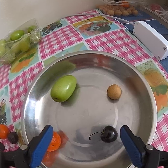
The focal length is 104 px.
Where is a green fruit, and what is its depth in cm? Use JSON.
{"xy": [63, 88], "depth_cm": 17.7}
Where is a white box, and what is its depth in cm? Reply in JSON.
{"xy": [151, 38], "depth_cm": 18.2}
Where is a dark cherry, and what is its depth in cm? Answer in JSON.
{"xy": [109, 136], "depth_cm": 14.6}
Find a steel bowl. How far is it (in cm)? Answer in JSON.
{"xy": [153, 114], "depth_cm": 13.2}
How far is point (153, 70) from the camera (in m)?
0.190
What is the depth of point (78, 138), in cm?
17.2
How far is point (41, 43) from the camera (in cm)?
27.9
